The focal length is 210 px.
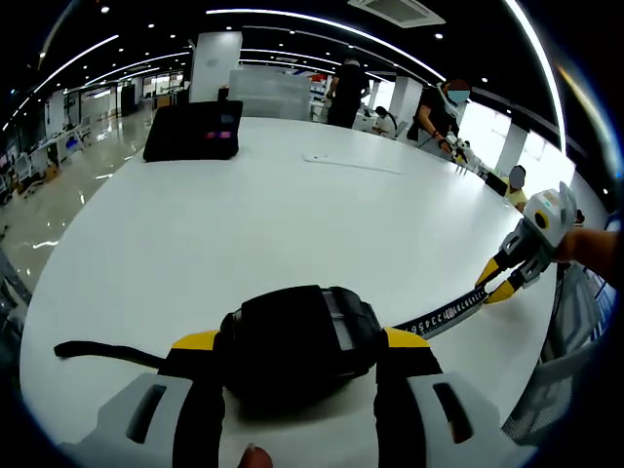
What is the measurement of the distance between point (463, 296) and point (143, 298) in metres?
0.362

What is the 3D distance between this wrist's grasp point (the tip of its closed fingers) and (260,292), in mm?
83

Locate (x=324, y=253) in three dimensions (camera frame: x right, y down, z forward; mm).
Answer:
(20, 20, 239)

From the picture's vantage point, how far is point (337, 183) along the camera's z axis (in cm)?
39.8

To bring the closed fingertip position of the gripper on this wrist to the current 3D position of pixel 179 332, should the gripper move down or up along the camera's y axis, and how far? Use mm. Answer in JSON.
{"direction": "down", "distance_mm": 22}

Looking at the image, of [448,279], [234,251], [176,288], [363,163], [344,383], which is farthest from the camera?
[363,163]

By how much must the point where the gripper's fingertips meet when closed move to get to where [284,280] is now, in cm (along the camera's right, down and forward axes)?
(-2.6, -1.5, 8.5)

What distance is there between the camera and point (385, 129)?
8.834ft

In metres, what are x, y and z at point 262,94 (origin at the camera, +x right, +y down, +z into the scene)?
(-0.242, -0.782, 0.921)

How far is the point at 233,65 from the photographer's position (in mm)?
3815

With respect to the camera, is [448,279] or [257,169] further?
[257,169]

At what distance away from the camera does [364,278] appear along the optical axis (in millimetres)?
220

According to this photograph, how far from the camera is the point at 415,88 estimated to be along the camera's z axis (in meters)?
4.236

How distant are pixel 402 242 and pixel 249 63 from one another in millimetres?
7217

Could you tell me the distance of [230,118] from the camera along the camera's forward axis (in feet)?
1.246

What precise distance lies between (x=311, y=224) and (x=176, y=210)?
0.636 feet

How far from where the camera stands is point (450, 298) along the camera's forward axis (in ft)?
0.700

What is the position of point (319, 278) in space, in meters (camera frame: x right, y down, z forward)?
(0.013, 0.043, 0.210)

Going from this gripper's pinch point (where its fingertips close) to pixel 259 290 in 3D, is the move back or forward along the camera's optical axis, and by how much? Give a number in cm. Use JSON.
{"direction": "forward", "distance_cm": 7.1}

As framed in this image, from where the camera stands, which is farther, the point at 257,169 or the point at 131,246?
the point at 257,169

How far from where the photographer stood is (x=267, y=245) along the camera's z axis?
0.233 m

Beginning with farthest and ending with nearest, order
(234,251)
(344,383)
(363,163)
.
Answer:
(363,163), (234,251), (344,383)

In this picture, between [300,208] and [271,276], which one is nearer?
[271,276]

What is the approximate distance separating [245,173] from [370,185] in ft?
0.855

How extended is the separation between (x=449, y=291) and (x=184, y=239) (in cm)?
34.5

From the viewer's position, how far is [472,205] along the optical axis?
563 millimetres

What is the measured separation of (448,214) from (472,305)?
11.91 inches
